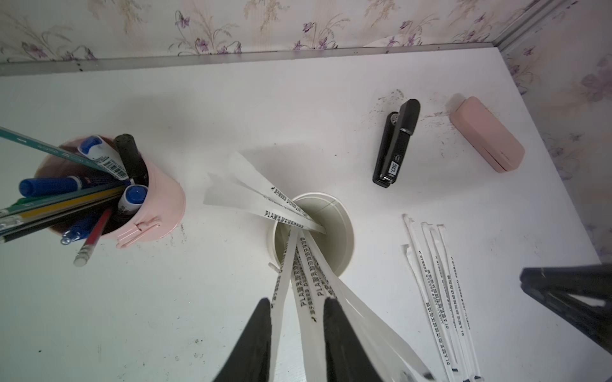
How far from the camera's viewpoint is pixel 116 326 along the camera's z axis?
0.877ft

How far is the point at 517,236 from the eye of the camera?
43.5cm

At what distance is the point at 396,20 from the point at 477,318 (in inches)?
22.20

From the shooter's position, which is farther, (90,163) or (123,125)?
(123,125)

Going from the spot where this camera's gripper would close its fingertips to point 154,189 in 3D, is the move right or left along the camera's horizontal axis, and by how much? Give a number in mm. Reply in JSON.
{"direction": "left", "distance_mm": 149}

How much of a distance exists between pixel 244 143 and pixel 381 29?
38.5 cm

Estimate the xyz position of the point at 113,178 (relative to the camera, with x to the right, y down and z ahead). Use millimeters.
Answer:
(-213, -10, 242)

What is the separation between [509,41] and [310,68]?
1.948 ft

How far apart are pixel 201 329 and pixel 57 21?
1.461 feet

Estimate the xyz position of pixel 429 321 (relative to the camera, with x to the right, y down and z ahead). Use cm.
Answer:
(21.1, 20.7, 35.5)

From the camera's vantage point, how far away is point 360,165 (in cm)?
39.5

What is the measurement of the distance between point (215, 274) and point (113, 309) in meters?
0.124

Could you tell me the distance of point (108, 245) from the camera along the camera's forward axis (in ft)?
0.935

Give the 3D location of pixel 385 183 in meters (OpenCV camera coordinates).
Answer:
(0.150, -0.008, 0.386)

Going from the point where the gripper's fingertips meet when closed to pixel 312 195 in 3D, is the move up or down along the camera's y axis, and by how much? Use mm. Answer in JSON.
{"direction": "up", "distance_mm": 43}

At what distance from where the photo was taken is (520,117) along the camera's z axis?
52.3cm

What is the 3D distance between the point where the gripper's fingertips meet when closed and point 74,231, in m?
0.207

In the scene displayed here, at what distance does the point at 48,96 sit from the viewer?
310 millimetres

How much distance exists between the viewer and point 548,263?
1.436 ft

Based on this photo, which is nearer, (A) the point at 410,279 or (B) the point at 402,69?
(A) the point at 410,279

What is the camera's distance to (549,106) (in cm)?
55.1

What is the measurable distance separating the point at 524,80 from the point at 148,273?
37.24 inches

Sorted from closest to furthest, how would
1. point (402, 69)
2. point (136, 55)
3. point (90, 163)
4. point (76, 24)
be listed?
point (90, 163) < point (76, 24) < point (136, 55) < point (402, 69)

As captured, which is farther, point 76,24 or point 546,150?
point 546,150

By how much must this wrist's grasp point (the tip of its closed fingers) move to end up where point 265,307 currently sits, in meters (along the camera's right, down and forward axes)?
(-0.014, -0.007, -0.011)

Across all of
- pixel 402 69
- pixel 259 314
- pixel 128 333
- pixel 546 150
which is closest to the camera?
pixel 259 314

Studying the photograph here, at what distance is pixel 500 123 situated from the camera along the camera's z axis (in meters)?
0.457
